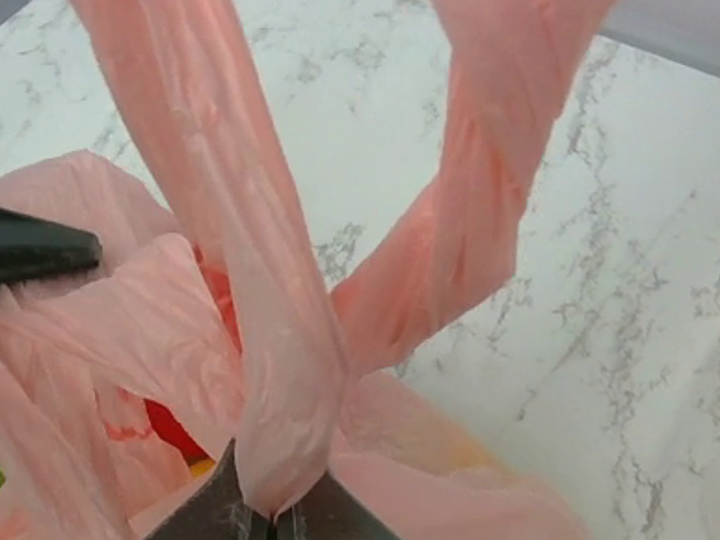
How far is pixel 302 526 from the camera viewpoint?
0.088 metres

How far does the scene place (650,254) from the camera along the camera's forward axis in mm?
436

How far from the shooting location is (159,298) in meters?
0.138

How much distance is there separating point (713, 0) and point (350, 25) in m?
0.247

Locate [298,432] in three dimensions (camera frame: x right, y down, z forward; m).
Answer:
(-0.008, 0.022, 0.098)

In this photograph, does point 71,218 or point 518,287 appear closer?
point 71,218

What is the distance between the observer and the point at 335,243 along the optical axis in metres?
0.472

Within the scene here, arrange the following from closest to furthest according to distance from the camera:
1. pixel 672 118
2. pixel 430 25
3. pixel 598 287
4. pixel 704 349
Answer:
pixel 704 349 < pixel 598 287 < pixel 672 118 < pixel 430 25

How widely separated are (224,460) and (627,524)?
0.978 ft

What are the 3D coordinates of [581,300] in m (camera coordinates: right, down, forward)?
(0.124, 0.018, 0.425)

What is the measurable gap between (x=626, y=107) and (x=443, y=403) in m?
0.238

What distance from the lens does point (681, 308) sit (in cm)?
41.5

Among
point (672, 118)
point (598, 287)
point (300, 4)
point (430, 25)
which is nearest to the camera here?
point (598, 287)

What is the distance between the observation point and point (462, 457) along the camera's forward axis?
1.241 ft

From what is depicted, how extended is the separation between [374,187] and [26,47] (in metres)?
0.369

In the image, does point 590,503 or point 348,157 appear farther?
point 348,157

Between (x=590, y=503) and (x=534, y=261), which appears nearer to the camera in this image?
(x=590, y=503)

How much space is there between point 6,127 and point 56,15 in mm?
136

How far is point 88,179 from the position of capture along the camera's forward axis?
18.0 cm

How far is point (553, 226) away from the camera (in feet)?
1.496

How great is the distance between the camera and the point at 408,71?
0.548m

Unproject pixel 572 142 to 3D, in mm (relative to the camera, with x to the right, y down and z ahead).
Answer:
(134, -80, 490)

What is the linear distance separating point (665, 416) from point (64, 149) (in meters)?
0.457
